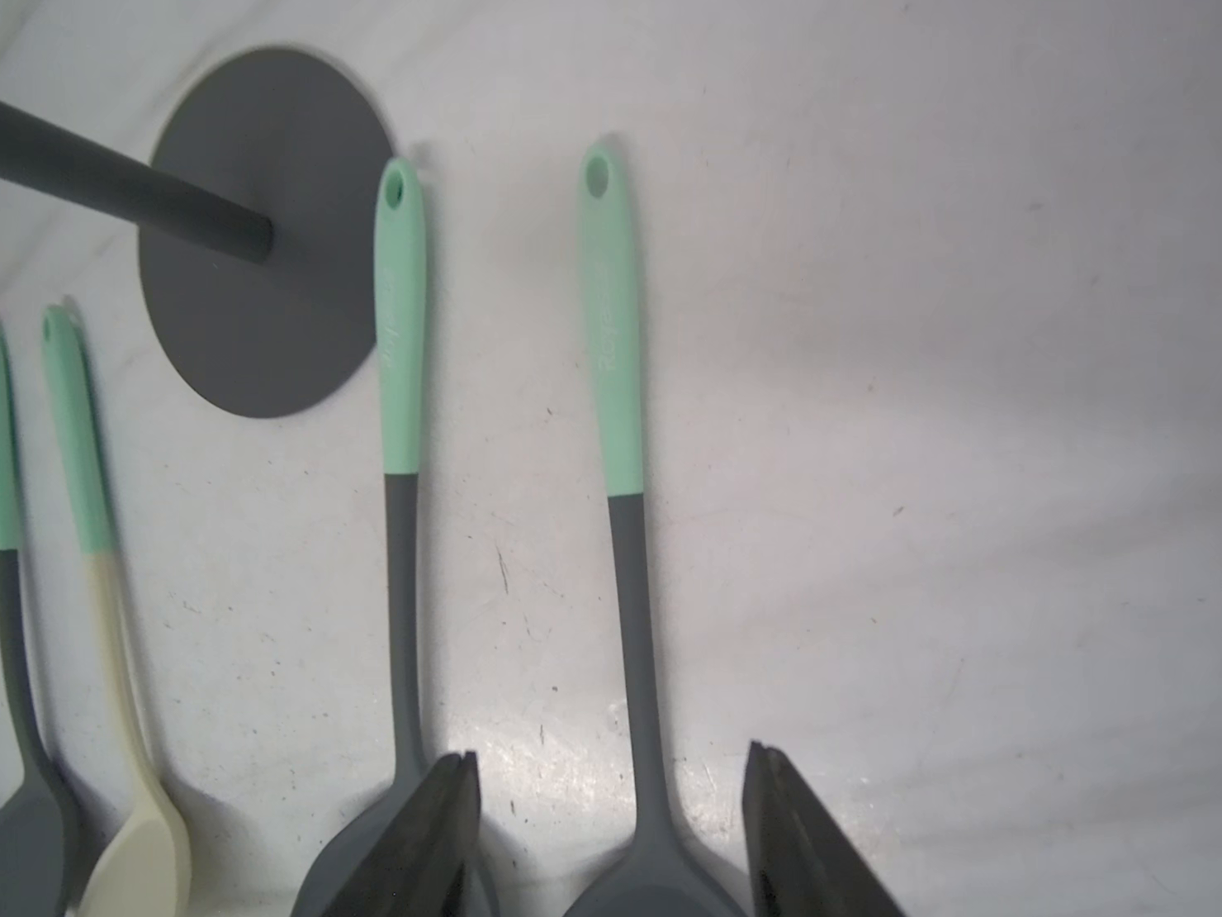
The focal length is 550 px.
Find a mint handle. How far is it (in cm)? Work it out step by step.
Position in the image: (63, 348)
Edges: (56, 307), (95, 552)
Size in pixels = √((95 - 56)² + (552 - 307)²) = 248 px
Physical size ≈ 11.3 cm
Distance = focal length · physical size / size in pixels = 550 · 11.3 / 248 = 25.1 cm
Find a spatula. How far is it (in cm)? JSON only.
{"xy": [135, 898], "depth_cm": 25.1}
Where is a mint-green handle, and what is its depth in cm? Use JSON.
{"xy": [608, 258], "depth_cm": 18.7}
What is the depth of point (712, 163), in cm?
17.9
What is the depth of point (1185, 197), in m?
0.14
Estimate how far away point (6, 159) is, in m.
0.15
